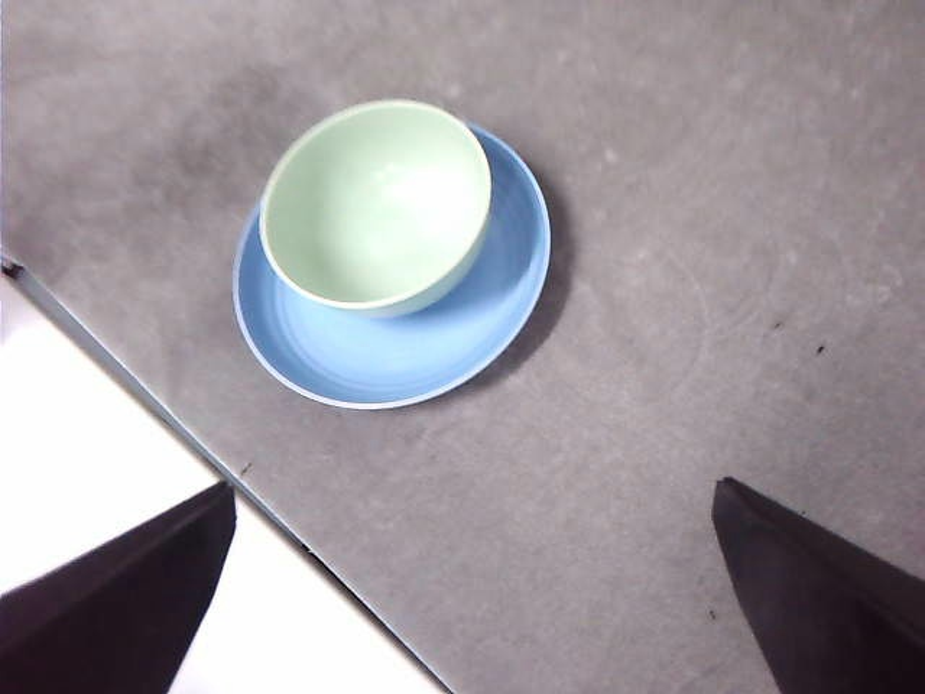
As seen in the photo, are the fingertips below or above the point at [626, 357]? The fingertips appear below the point at [626, 357] in the photo.
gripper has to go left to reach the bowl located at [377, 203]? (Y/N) Y.
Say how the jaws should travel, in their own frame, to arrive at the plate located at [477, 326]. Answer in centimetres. It's 0.2 cm right, 5.7 cm down and 25.9 cm forward in the gripper's frame.
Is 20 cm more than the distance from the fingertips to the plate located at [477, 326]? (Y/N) N.
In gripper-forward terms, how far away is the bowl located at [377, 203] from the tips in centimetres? Still 32.8 cm.
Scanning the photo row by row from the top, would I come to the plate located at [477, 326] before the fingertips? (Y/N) Y.
